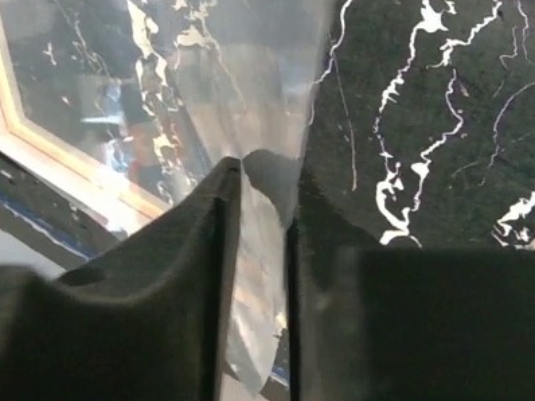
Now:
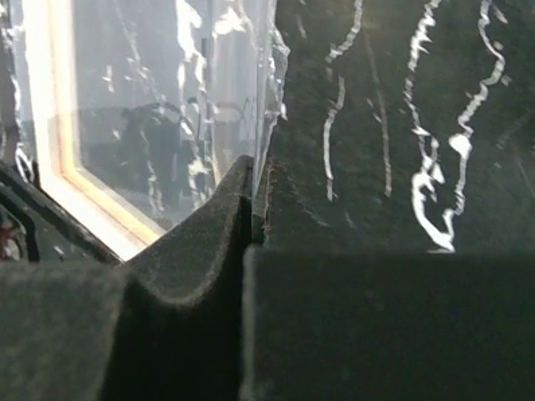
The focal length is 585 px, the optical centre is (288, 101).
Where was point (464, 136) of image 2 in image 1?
[423, 164]
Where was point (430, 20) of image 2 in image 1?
[400, 80]
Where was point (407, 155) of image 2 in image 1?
[373, 168]
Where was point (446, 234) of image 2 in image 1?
[404, 222]
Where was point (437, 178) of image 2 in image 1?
[398, 186]
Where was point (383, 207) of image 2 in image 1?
[349, 197]
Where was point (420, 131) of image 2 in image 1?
[385, 154]
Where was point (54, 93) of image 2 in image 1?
out of view
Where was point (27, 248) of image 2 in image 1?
out of view
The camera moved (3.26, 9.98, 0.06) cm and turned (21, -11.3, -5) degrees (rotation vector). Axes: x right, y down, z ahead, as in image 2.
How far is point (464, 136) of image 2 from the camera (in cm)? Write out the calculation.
In image 1: (423, 164)
Lens distortion: small
With the camera's turn undone = (423, 164) rotated by (-21, 11.3, 5) degrees = (562, 436)
Disparity in y = 436 − 136 = 300 px
Pixels from centre = 436 − 101 = 335 px
Depth = (focal length × move down − pixels from centre × move ahead) ÷ disparity = (585 × 9.98 − 335 × 0.06) ÷ 300 = (5838.3 − 20.1) ÷ 300 = 5818.2 ÷ 300 = 19.4 cm
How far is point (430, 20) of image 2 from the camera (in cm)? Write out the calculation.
In image 1: (400, 80)
Lens distortion: small
With the camera's turn undone = (400, 80) rotated by (-21, 11.3, 5) degrees = (530, 325)
Disparity in y = 325 − 20 = 305 px
Pixels from centre = 325 − 101 = 224 px
Depth = (focal length × move down − pixels from centre × move ahead) ÷ disparity = (585 × 9.98 − 224 × 0.06) ÷ 305 = (5838.3 − 13.44) ÷ 305 = 5824.86 ÷ 305 = 19.1 cm
